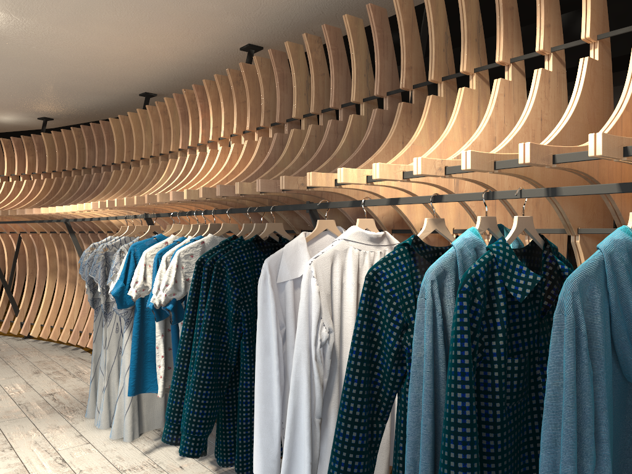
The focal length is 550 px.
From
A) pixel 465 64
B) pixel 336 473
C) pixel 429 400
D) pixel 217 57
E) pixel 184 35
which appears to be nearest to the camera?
pixel 429 400

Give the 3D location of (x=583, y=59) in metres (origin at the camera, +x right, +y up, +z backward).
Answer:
(1.01, 0.63, -2.06)

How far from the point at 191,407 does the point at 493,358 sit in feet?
4.55

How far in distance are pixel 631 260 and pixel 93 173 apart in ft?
19.5

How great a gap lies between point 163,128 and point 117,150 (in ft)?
3.30

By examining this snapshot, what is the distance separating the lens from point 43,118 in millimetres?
6950

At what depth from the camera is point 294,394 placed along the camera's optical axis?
1886 millimetres

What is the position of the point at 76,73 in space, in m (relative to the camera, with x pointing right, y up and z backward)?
(-2.20, 1.42, -5.03)

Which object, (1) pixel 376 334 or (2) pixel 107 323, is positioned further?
(2) pixel 107 323

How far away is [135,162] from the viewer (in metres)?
5.71

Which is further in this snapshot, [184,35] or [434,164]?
[184,35]

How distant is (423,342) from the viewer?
1517 millimetres

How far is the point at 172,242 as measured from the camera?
3.17 meters

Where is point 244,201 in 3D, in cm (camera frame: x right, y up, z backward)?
(-42, 15, -323)

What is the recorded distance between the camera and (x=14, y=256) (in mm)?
6648

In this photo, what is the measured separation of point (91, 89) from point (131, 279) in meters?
3.25

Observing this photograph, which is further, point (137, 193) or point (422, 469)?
point (137, 193)

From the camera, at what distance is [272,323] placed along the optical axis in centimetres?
207

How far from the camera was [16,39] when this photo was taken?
413 cm

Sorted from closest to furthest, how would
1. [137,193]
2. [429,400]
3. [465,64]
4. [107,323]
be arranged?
[429,400] < [465,64] < [107,323] < [137,193]

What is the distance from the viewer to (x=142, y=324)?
3189mm

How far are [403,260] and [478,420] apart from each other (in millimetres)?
512

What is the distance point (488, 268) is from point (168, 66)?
412 centimetres
